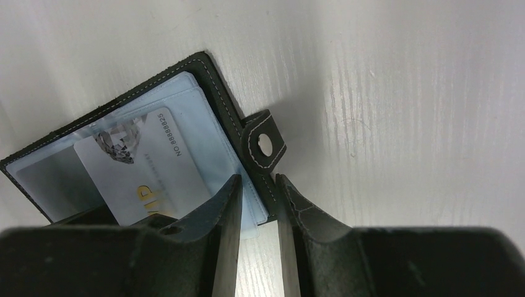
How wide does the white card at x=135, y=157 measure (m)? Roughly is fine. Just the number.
0.06
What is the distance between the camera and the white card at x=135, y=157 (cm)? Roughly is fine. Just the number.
15
